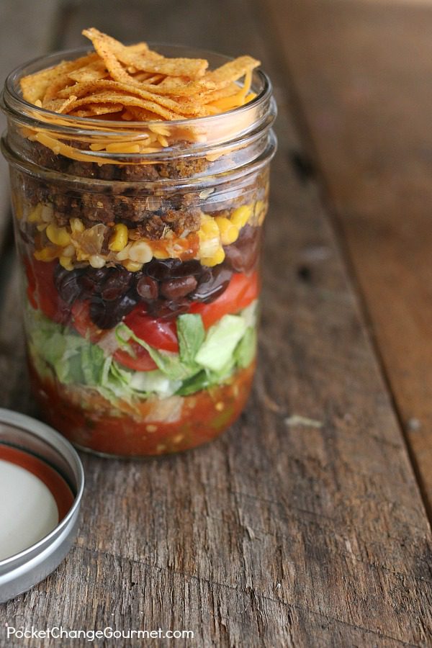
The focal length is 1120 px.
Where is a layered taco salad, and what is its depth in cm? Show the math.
Location: (139, 247)
Opposite edges: (133, 45), (145, 454)
Span in the image = √((145 - 133)² + (454 - 45)²) = 409 px
Actual span ≈ 13.0 cm
Distance from the camera = focal length · actual span / span in the image = 1120 · 13.0 / 409 = 35.6 cm
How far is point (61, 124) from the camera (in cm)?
33.8
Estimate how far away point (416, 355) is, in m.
0.460
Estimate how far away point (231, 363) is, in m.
0.389
